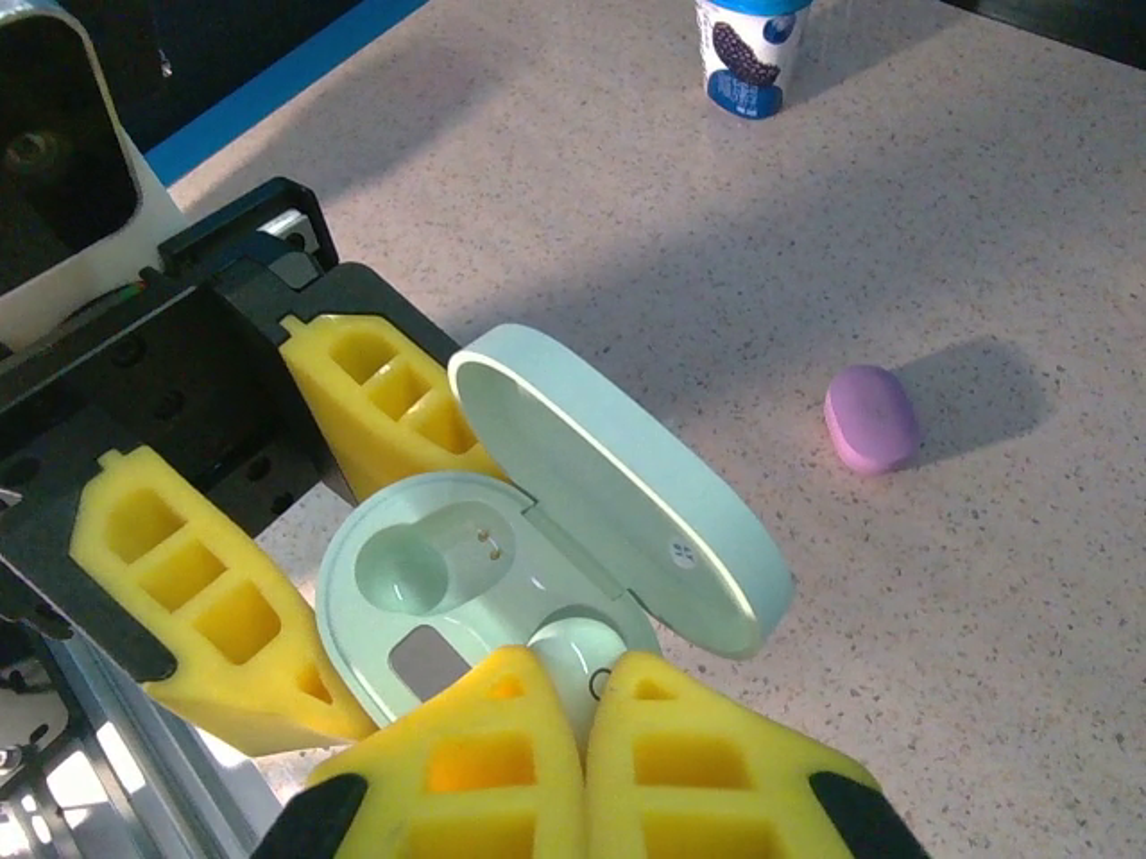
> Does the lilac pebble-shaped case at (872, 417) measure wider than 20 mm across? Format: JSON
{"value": true}
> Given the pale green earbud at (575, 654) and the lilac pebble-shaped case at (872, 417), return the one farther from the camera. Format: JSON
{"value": "lilac pebble-shaped case"}
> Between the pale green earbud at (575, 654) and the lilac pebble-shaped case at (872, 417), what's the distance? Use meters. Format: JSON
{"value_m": 0.316}
